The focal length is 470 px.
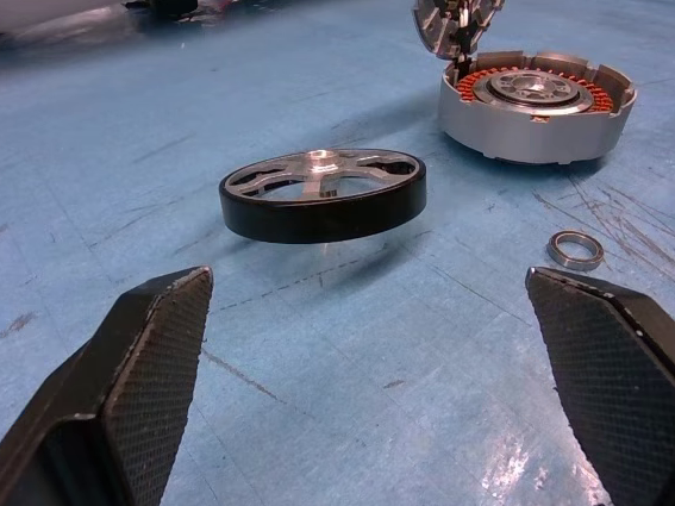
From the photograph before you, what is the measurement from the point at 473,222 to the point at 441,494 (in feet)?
0.40

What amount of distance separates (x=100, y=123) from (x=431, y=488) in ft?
0.95

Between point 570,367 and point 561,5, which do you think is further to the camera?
point 561,5

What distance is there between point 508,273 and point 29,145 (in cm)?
28.1

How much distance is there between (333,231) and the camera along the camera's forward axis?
161 millimetres

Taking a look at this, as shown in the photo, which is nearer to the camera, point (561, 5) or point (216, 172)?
point (216, 172)

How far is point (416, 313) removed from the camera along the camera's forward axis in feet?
0.56

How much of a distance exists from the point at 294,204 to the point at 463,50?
6.50 inches

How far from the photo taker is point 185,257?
19.6cm

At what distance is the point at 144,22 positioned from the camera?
1.575 feet

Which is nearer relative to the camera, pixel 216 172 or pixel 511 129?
pixel 511 129

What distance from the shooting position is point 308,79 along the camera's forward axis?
34.3 cm

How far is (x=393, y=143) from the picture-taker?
0.872 feet

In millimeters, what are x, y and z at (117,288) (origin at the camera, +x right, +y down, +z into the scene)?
(-87, 14, 183)

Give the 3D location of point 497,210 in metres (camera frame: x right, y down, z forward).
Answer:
(0.073, -0.020, 0.215)

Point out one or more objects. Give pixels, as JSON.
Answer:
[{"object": "rotor", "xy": [324, 195]}]

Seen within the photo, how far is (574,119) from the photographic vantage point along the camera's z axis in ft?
0.70

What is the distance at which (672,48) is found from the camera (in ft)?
1.21
